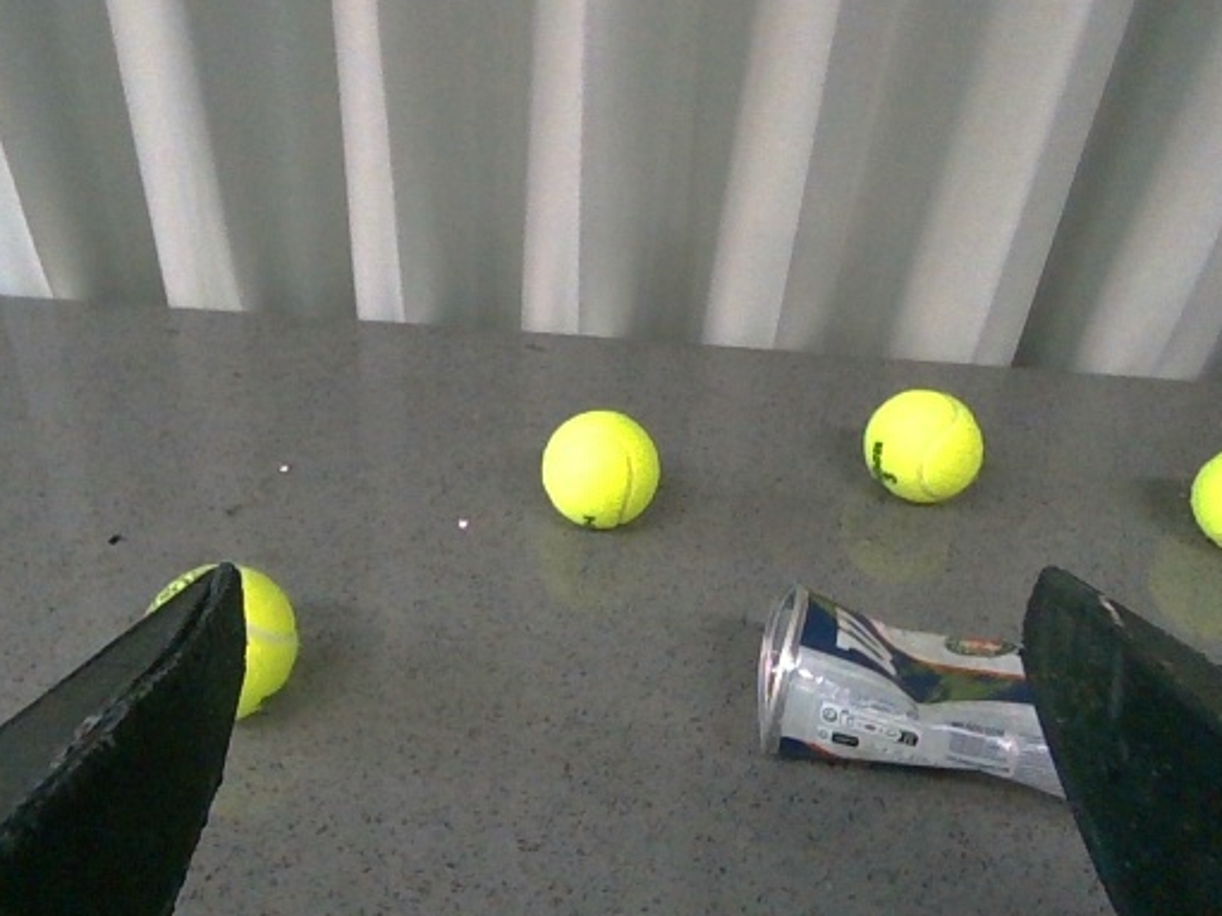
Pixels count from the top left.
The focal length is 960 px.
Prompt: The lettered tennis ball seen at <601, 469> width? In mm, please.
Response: about 65 mm

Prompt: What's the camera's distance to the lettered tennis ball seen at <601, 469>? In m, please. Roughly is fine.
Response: about 0.53 m

